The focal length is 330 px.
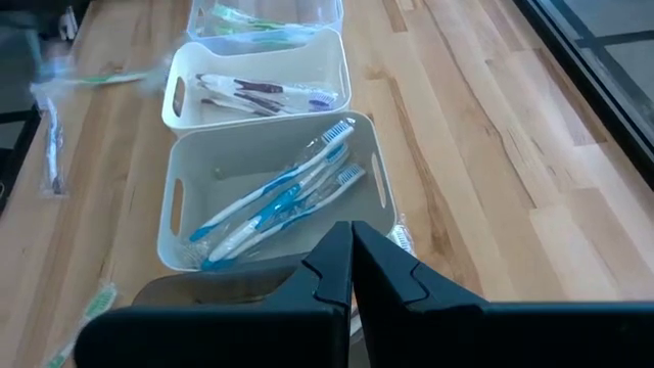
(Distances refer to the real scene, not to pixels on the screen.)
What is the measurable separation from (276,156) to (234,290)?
0.15m

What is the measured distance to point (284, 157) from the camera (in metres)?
0.37

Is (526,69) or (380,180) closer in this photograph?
(380,180)

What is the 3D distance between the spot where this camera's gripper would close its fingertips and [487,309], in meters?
0.07

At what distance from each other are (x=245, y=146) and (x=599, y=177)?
0.39 metres

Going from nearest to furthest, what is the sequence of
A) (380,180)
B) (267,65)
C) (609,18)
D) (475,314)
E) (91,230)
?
(475,314) → (380,180) → (91,230) → (267,65) → (609,18)

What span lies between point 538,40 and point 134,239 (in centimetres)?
59.8

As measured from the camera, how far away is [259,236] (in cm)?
31.8

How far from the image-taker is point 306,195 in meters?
0.34

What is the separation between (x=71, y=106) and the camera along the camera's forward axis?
0.46 meters

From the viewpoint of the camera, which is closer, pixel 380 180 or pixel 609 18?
pixel 380 180

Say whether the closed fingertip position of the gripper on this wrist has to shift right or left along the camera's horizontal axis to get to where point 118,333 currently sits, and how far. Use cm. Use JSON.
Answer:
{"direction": "left", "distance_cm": 3.2}

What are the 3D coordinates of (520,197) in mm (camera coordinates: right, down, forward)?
(211, 18, 358)

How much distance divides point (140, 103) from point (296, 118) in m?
0.27

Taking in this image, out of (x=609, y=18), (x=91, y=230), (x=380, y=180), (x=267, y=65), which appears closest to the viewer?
(x=380, y=180)

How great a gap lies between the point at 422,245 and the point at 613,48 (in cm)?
206.5

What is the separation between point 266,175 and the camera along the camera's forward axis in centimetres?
38.4

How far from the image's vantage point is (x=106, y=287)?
0.33 meters

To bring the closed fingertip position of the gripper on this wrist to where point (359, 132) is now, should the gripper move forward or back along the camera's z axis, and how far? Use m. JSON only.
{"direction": "forward", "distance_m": 0.215}

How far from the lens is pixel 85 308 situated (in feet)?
1.05

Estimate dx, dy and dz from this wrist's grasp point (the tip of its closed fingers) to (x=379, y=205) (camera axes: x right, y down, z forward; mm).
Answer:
(39, 4, 200)

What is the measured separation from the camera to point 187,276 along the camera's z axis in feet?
0.84

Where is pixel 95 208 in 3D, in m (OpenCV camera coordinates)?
(-0.264, 0.031, 0.379)

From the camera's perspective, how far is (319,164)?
0.32 meters

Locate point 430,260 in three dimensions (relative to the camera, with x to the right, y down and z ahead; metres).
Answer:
(0.104, 0.078, 0.329)

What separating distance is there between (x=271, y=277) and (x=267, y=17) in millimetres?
444
